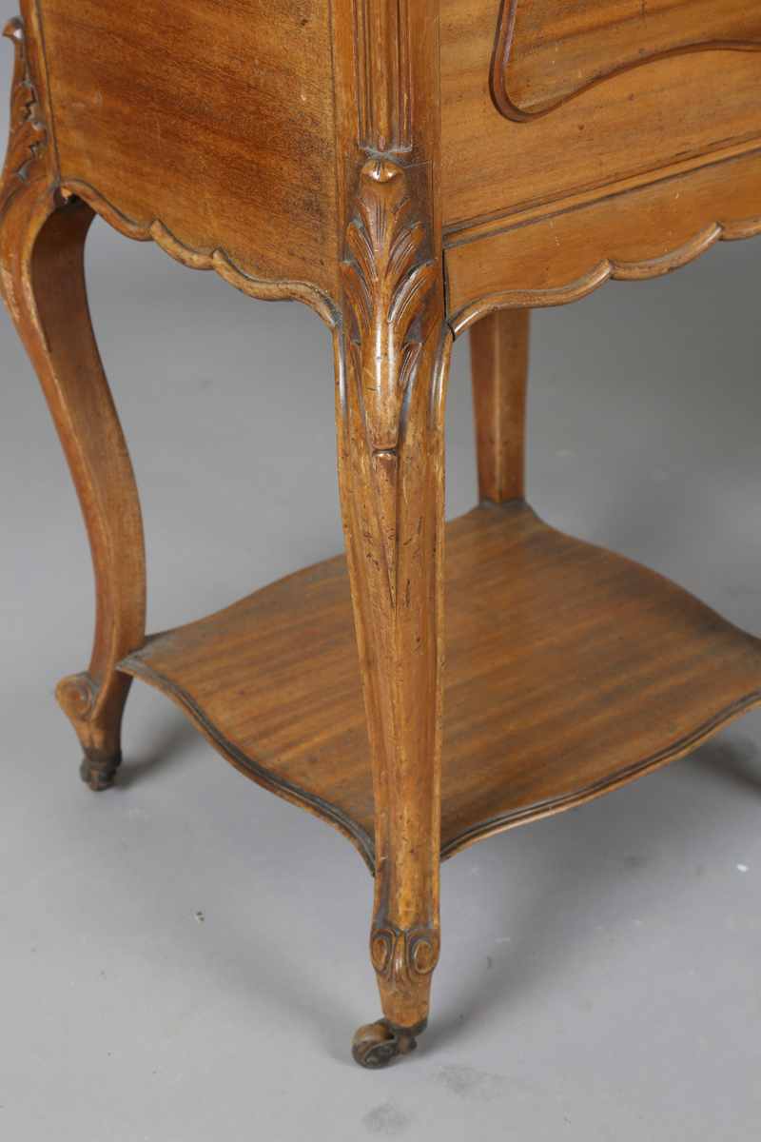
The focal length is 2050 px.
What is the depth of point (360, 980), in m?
1.132
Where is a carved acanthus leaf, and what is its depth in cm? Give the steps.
Position in the image: (385, 325)
Edge pixels: (382, 158), (393, 603)
Size in the image = √((393 − 382)² + (603 − 158)²) = 445 px
Actual size ≈ 19.8 cm
Distance from the camera = focal length × actual size ÷ size in the image = 2050 × 19.8 ÷ 445 = 91.2 cm
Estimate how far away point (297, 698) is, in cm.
122.1
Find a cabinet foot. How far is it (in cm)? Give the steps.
Position in the image: (382, 1044)
Edge pixels: (352, 1052), (424, 1028)
Size in the image = √((424 − 352)² + (1052 − 1028)²) = 76 px
Actual size ≈ 4.0 cm
Distance from the camera = focal length × actual size ÷ size in the image = 2050 × 4.0 ÷ 76 = 107.9 cm
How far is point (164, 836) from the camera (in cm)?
125.5
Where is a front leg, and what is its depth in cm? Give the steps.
Position in the image: (399, 576)
Edge pixels: (391, 165), (405, 1049)
Size in the image = √((405 − 391)² + (1049 − 165)²) = 884 px
Actual size ≈ 41.2 cm
Distance from the camera = focal length × actual size ÷ size in the image = 2050 × 41.2 ÷ 884 = 95.5 cm
